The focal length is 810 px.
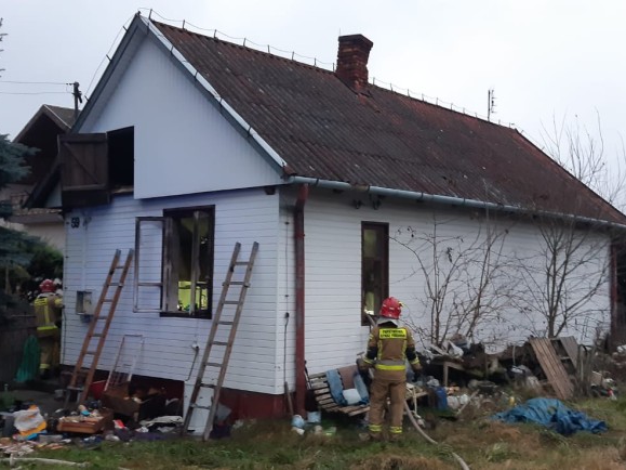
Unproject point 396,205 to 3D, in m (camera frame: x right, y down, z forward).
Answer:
(1.26, -0.45, 12.28)

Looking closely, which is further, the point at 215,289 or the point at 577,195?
the point at 577,195

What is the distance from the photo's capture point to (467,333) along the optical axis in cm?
1325

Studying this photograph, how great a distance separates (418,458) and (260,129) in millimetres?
4831

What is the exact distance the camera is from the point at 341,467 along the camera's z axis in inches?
319

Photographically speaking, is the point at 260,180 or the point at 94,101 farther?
the point at 94,101

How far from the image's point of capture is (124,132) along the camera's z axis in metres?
12.9

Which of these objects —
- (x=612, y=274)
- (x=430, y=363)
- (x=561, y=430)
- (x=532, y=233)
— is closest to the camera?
(x=561, y=430)

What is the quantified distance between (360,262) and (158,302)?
3003mm

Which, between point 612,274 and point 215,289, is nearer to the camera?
point 215,289

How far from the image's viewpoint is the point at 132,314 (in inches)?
487

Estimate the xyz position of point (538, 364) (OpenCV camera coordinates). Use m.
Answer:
(3.61, 2.07, 12.88)

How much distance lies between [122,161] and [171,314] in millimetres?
3133

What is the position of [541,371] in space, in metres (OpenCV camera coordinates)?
(3.65, 2.19, 12.88)

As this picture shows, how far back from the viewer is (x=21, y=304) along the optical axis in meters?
16.3

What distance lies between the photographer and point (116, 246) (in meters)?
12.9

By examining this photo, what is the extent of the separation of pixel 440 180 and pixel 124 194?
5.03 metres

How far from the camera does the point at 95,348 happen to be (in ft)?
42.2

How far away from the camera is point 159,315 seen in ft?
39.0

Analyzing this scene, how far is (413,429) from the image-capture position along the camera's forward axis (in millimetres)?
10013

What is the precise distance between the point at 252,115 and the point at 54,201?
467 cm

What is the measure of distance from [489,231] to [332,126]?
3.31 metres

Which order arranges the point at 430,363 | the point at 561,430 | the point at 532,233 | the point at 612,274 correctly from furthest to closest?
1. the point at 612,274
2. the point at 532,233
3. the point at 430,363
4. the point at 561,430
